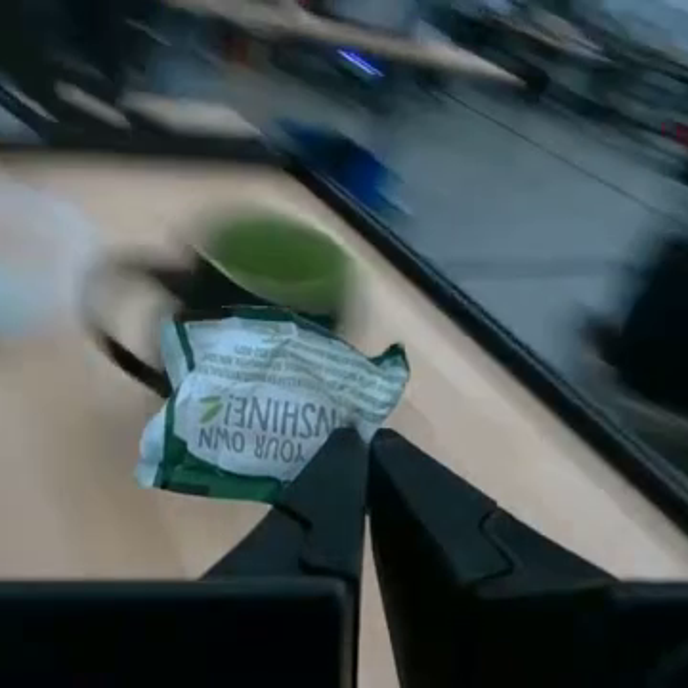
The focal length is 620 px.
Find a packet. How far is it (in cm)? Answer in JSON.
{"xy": [274, 385], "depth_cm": 11.9}
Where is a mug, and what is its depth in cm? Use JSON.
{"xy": [266, 260], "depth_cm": 33.7}
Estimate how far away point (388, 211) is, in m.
2.95
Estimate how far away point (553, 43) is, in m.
4.54
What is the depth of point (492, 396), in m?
0.45
